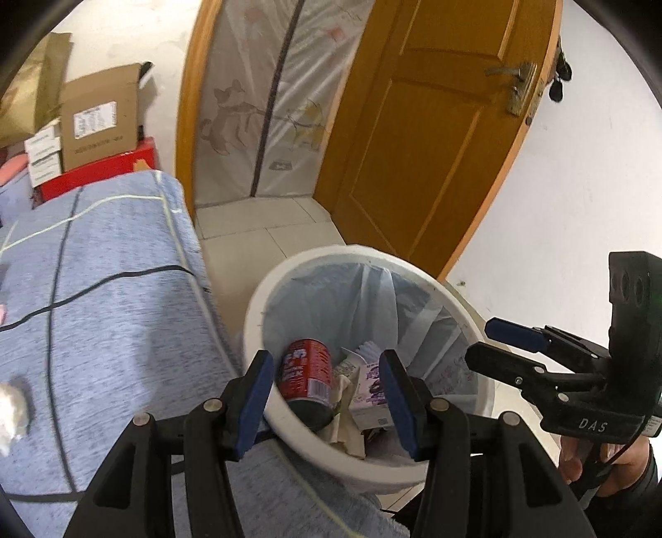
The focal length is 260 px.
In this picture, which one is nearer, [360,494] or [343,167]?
[360,494]

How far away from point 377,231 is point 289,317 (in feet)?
2.731

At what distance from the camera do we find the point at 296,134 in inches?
46.56

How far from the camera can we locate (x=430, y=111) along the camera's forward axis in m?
0.636

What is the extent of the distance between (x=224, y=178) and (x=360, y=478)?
1.371 meters

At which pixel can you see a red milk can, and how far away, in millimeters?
(306,368), 227 millimeters

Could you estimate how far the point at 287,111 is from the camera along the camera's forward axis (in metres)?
1.049

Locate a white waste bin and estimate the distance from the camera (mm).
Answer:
(257, 315), 188 mm

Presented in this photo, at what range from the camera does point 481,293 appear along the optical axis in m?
1.002

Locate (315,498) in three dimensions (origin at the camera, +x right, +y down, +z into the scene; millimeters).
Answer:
(-8, 129, 118)

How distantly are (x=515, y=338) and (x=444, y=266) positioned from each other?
0.564 metres

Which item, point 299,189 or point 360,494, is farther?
point 299,189

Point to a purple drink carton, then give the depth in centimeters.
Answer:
(370, 389), 24.4 centimeters

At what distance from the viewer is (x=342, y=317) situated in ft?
1.042

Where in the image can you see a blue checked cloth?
(104,311)

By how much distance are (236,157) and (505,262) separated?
1350mm

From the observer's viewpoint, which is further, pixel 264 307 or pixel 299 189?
pixel 299 189

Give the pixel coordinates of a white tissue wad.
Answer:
(13,408)

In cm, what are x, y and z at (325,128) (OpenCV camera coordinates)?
(-1.7, -90.7, 123.6)

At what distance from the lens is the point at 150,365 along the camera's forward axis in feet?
0.446

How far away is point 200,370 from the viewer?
0.150m

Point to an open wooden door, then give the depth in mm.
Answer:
[435, 124], 636 mm

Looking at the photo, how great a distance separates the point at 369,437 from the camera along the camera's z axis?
0.799 feet
